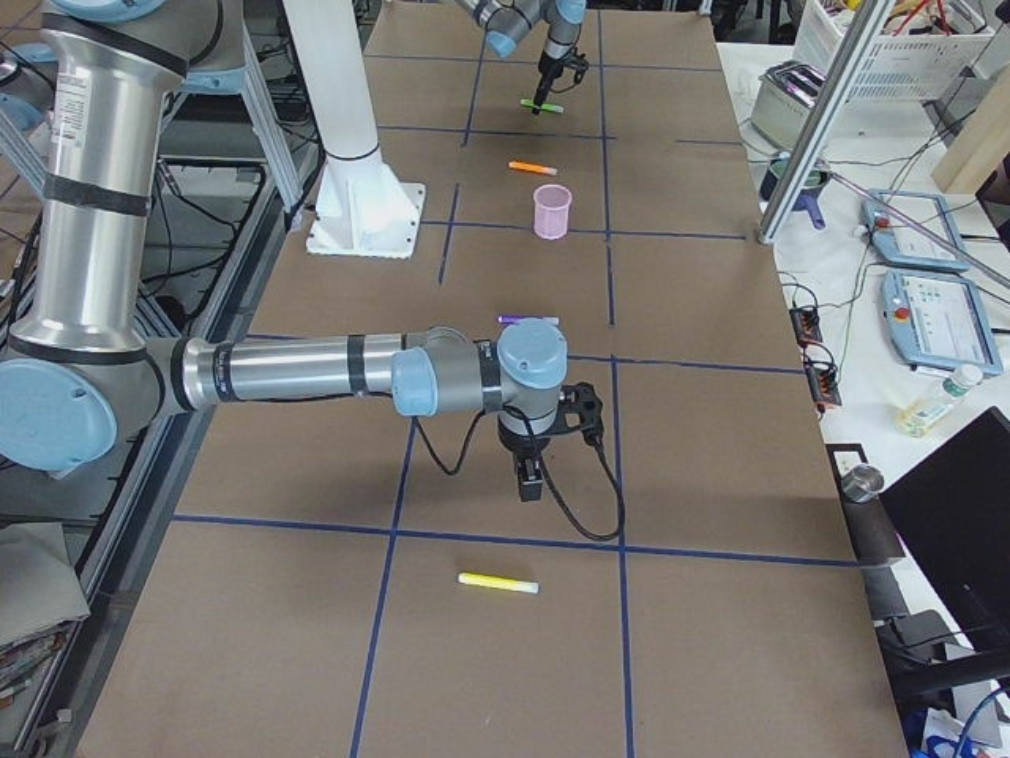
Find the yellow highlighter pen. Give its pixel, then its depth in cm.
(474, 580), 97.0 cm
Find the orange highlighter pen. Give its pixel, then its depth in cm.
(515, 165), 161.2 cm
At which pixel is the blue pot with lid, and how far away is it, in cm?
(818, 177), 163.4 cm
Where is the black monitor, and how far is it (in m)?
(949, 514), 0.860 m
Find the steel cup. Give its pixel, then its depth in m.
(864, 482), 1.100 m
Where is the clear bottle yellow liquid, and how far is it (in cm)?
(919, 417), 121.0 cm
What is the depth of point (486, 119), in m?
1.758
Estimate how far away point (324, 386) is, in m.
0.743
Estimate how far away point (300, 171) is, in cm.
139.1
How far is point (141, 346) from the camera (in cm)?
61.4
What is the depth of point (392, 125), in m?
1.730
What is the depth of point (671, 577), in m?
0.983
